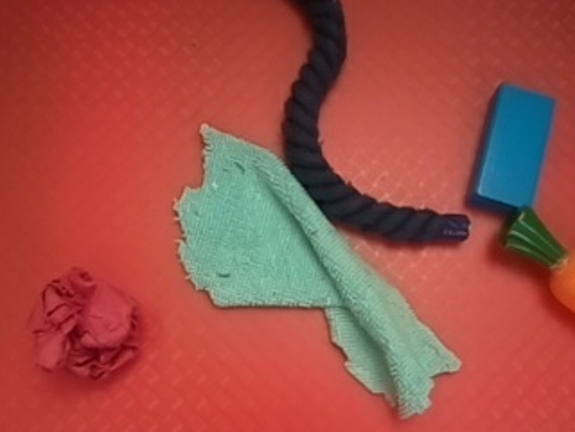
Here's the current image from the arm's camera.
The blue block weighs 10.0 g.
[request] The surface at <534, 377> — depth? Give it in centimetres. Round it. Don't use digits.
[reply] Twenty-seven centimetres
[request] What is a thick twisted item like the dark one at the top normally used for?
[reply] Tying, pulling or exercise
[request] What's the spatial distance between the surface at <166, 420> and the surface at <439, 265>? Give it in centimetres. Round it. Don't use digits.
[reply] Fifteen centimetres
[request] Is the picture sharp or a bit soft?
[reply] A bit soft and slightly blurry
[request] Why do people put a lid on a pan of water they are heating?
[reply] To make it boil faster
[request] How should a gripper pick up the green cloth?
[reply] Pinch it along the raised fold
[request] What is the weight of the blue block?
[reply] 10.0 g
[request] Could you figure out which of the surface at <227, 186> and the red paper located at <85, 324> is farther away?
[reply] The surface at <227, 186>
